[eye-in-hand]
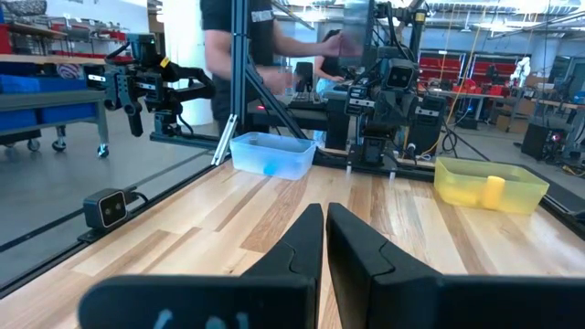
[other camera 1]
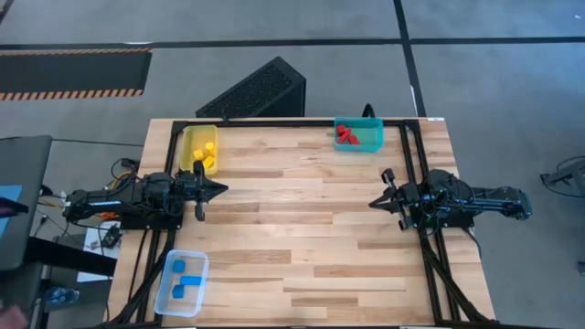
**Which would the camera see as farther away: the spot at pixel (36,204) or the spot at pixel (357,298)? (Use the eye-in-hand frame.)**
spot at pixel (36,204)

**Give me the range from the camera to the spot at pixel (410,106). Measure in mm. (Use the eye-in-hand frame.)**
533

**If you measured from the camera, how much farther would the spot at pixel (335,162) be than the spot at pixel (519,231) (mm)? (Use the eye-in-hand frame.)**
252

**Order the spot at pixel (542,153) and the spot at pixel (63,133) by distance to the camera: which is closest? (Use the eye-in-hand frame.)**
spot at pixel (63,133)

